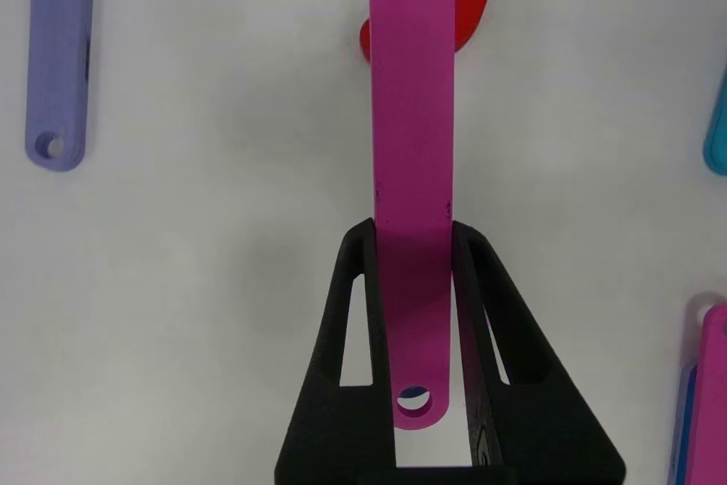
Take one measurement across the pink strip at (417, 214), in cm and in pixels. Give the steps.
Physical span ≈ 1.9 cm
Edges: (374, 214), (452, 215)
Apparent span = √((452 - 374)² + (215 - 214)²) = 78 px
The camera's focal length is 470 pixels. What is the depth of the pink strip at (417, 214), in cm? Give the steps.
Depth = focal length × physical span / apparent span = 470 × 1.9 / 78 = 11.4 cm
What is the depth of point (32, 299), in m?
0.175
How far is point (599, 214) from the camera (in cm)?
18.2
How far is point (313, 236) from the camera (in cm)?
17.9
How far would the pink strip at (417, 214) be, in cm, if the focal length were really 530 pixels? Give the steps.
Depth = focal length × physical span / apparent span = 530 × 1.9 / 78 = 12.9 cm
